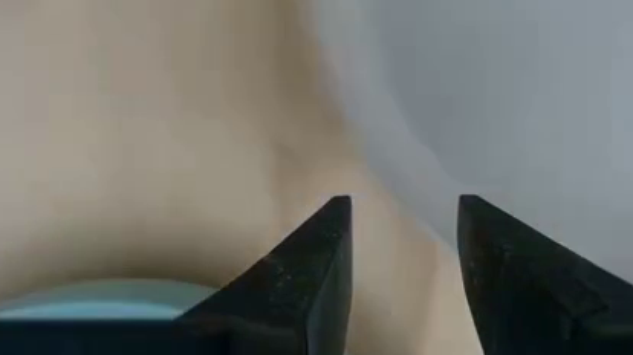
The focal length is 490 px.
> To look directly at the grey plate at (x=612, y=51), should a person facing the camera head-on turn right or left?
A) left B) right
A) left
> Should the operator aim the camera further right or left to frame the light teal plate at (x=109, y=300) in the middle?
A) right B) left
B) left
